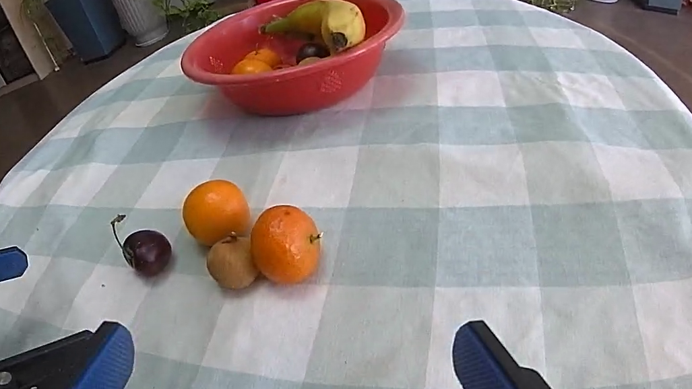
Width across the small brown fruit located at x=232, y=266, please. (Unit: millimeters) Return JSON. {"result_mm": 24}
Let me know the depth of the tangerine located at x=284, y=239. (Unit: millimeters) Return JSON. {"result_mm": 195}
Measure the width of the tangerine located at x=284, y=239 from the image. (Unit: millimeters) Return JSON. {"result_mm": 34}
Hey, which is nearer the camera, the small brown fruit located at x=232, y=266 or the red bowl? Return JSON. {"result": "small brown fruit"}
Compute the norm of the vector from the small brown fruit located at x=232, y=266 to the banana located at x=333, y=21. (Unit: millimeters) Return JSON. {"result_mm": 175}
